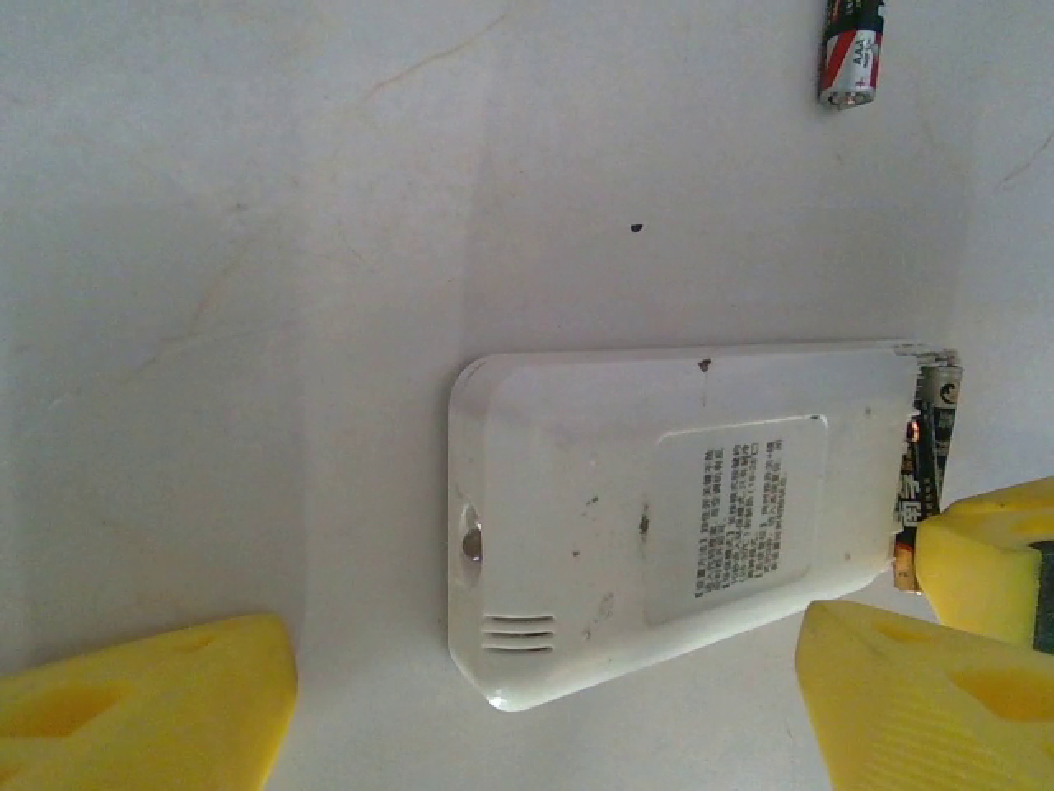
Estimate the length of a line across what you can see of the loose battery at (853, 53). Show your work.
Physical span: about 1.1 cm
Endpoints: (820, 51), (879, 56)
Span in pixels = sqrt((879 - 820)^2 + (56 - 51)^2) = 59 px
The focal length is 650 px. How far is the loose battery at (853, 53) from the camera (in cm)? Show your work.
Depth = focal length * physical span / span in pixels = 650 * 1.1 / 59 = 12.1 cm
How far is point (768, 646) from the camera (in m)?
0.147
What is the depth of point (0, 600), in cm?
7.5
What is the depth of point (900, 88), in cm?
14.2
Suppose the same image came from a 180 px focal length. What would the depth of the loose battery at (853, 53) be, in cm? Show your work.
Depth = focal length * physical span / span in pixels = 180 * 1.1 / 59 = 3.4 cm
